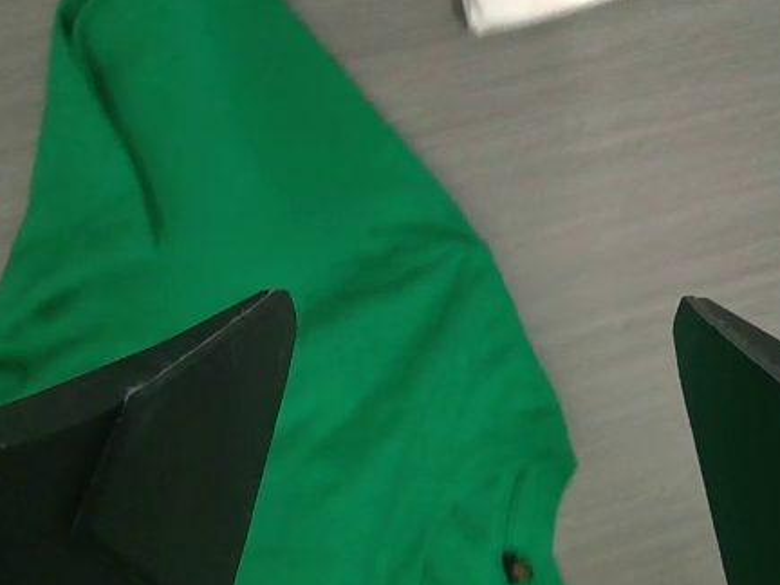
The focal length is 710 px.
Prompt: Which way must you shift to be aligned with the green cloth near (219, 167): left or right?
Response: Left

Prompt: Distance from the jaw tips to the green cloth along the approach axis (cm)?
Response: About 12.7 centimetres

